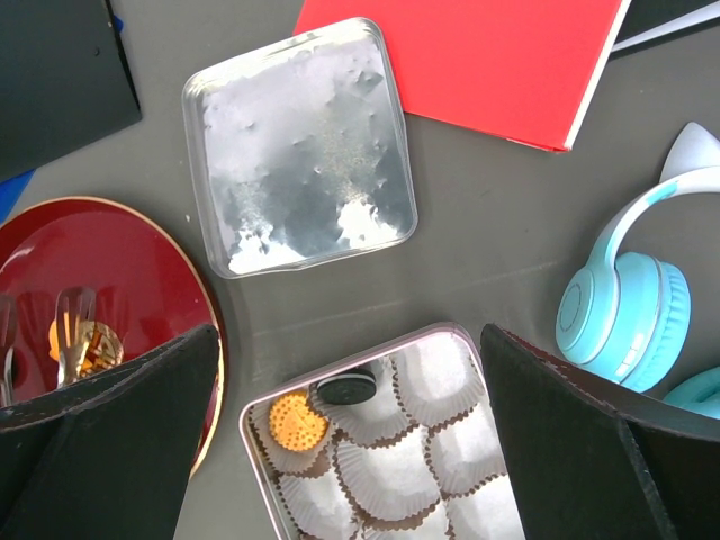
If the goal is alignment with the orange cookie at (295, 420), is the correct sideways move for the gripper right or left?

left

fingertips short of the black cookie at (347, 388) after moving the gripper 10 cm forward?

no

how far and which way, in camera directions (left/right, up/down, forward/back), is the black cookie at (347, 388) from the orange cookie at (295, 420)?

4.3 cm right, 3.3 cm up and 2.7 cm back

